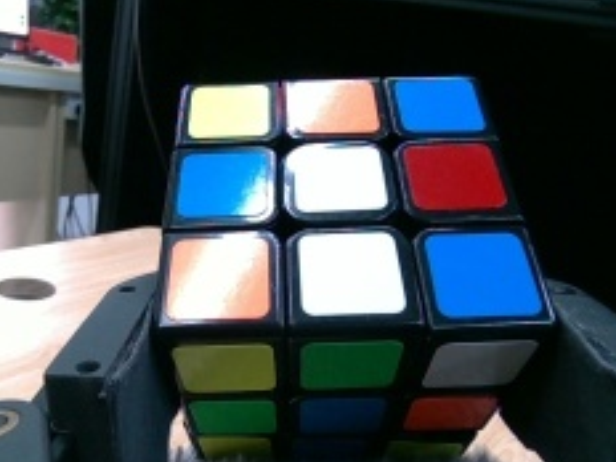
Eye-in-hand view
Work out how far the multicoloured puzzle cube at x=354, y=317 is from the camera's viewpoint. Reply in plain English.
The camera is 0.083 m from the multicoloured puzzle cube at x=354, y=317.
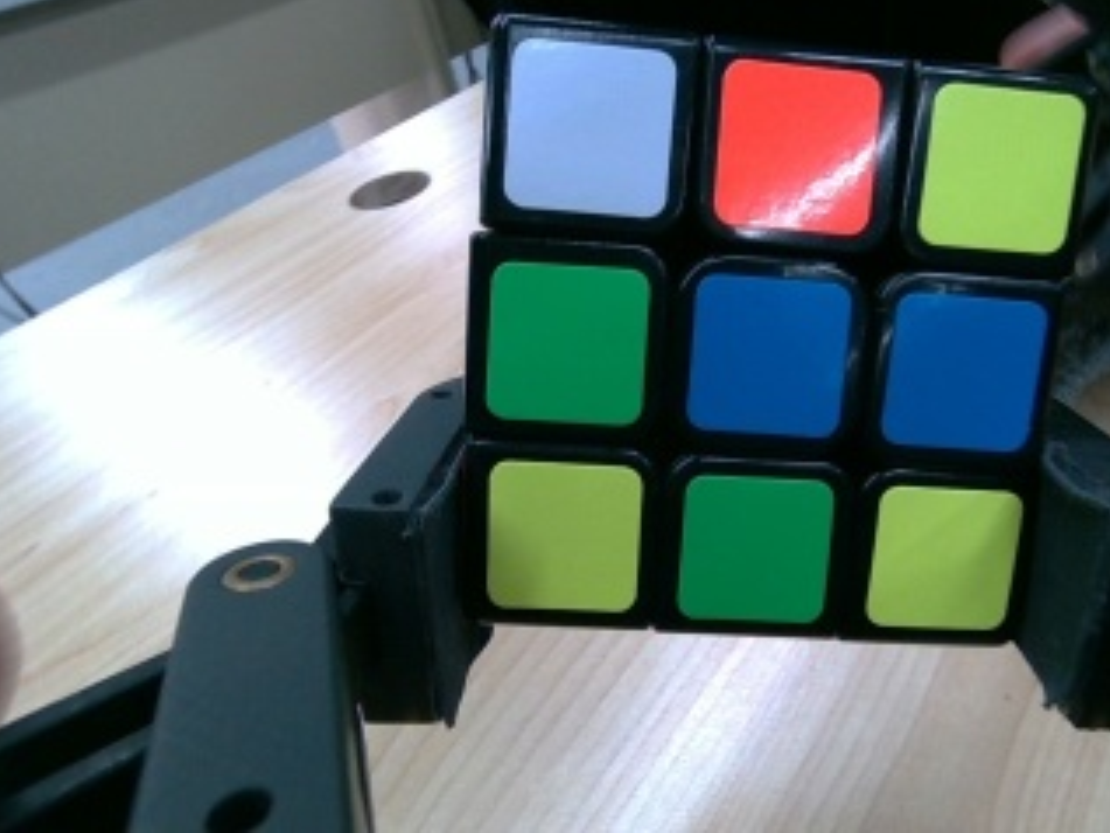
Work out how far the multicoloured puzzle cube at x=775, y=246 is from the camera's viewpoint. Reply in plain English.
The camera is 0.080 m from the multicoloured puzzle cube at x=775, y=246.
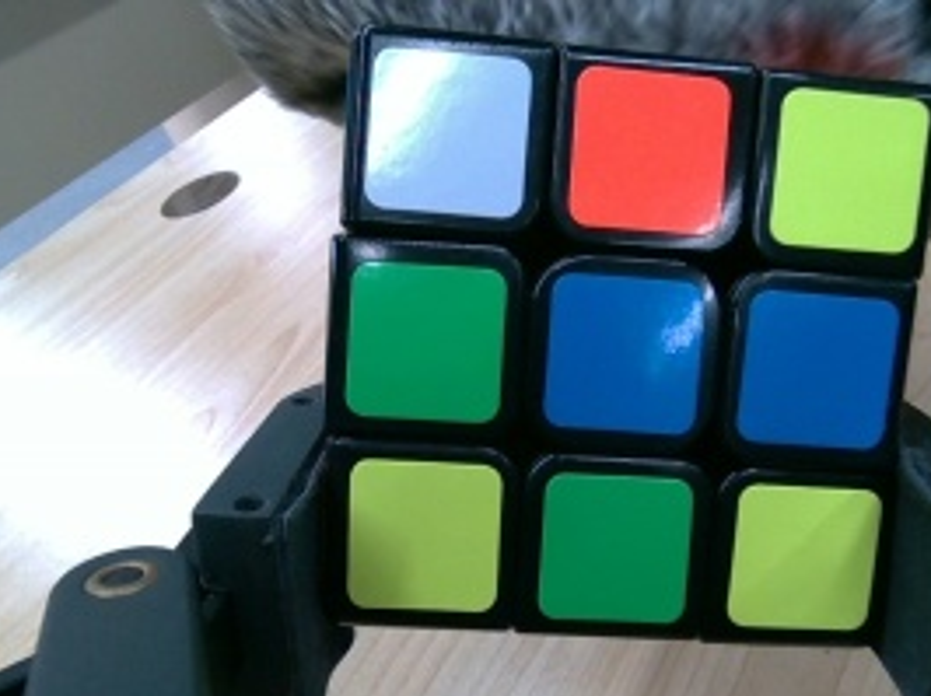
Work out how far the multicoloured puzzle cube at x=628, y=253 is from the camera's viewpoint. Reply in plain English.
The camera is 0.082 m from the multicoloured puzzle cube at x=628, y=253.
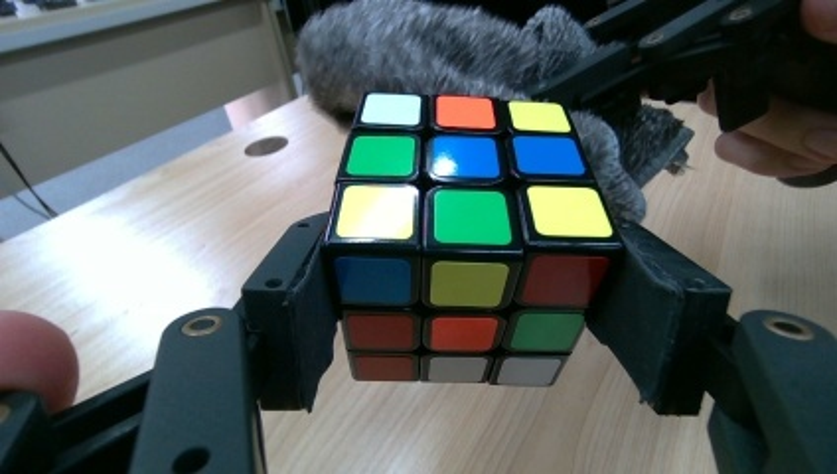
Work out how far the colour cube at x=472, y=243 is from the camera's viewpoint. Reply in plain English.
The camera is 0.082 m from the colour cube at x=472, y=243.
